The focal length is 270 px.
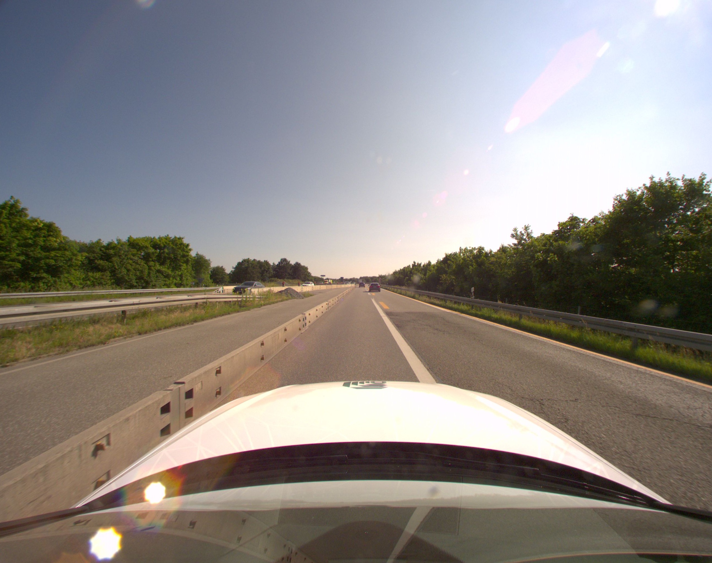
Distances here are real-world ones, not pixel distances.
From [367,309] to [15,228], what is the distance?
29.1 m

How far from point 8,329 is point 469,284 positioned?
27.2 metres

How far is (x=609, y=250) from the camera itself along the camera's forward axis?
39.3 feet

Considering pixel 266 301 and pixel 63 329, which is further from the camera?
pixel 266 301

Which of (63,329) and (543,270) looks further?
(543,270)

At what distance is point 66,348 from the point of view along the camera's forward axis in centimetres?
596

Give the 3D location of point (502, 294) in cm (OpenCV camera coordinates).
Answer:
(1026, 100, 1936)

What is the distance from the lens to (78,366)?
4.87 m

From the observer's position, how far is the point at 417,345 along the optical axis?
6.24m

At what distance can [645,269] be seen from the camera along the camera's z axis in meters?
10.5

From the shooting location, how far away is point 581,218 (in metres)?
16.6

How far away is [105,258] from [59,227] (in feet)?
39.2

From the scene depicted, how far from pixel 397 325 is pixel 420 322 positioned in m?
1.35

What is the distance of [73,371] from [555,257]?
19.7 metres

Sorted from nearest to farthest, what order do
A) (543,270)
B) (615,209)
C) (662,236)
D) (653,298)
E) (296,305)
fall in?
(653,298) → (662,236) → (615,209) → (543,270) → (296,305)

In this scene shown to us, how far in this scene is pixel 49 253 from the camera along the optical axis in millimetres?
22359

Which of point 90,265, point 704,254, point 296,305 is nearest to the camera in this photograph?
point 704,254

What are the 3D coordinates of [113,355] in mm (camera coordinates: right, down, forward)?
(-5168, 1565, 5567)

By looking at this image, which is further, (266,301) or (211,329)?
(266,301)

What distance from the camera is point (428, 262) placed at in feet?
162

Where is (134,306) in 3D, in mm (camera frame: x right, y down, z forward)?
(-7698, 881, 9067)

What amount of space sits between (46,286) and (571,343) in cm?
3688

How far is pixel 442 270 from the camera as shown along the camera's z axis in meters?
36.5
